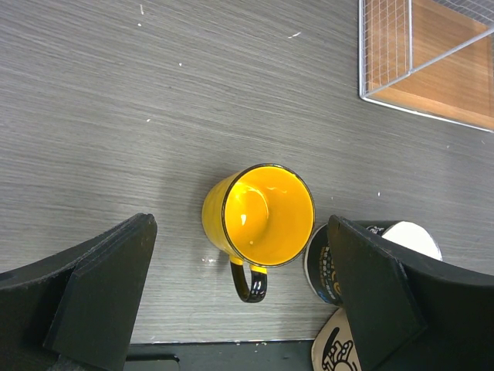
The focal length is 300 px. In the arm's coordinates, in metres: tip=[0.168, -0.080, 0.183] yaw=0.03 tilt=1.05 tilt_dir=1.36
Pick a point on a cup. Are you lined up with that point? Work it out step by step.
Cup: at (258, 212)
Where the gripper would land, going straight down: (177, 225)
Gap right in the picture ~ 0.087 m
Gap up in the picture ~ 0.013 m
Picture right, in the arm's axes = (cos(yaw), sin(yaw)) = (cos(0.03), sin(0.03)) = (1.000, 0.030)
Picture up, in the arm's axes = (-sin(yaw), cos(yaw)) = (-0.030, 1.000)
Move = gap right * picture right + gap up * picture up = 0.087 * (1.000, 0.030) + 0.013 * (-0.030, 1.000) = (0.087, 0.016) m
New position = tip + move = (0.168, -0.080) + (0.087, 0.016) = (0.255, -0.064) m
Length of the move = sqrt(0.087**2 + 0.016**2) = 0.088 m
Lined up (within 0.02 m)? 0.088 >= 0.02, so no
